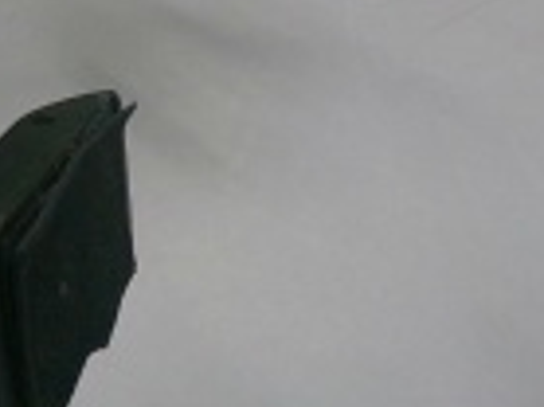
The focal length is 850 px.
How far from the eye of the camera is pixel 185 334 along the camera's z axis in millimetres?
216

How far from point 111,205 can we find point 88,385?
121 millimetres

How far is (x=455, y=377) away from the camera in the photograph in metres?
0.196

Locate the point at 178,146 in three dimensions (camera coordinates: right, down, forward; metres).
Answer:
(-0.030, -0.019, 0.280)

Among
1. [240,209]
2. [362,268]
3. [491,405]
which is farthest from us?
[240,209]

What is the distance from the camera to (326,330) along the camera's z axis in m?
0.211

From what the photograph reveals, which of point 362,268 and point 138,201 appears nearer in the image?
point 362,268

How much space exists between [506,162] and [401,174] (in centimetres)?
3.3

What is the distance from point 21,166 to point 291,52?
25.0 centimetres

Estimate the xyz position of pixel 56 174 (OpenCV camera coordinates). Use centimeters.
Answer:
(-2.0, -0.3, 8.4)

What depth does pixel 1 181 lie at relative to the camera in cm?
8.0

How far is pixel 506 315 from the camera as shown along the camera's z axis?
20.9 centimetres

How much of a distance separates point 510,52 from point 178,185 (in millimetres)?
137

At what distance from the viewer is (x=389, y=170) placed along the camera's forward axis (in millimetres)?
260

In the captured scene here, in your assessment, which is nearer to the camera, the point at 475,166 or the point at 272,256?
the point at 272,256

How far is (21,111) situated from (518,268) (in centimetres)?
18.2

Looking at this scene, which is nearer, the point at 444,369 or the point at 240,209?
the point at 444,369

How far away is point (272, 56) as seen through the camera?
32.3 centimetres

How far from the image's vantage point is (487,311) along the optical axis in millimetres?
211

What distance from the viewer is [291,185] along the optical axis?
0.258 meters

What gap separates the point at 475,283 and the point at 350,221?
4.2 centimetres

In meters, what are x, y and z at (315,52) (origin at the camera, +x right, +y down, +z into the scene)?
(0.017, -0.058, 0.323)

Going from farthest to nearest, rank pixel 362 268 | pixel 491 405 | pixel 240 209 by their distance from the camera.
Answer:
pixel 240 209, pixel 362 268, pixel 491 405
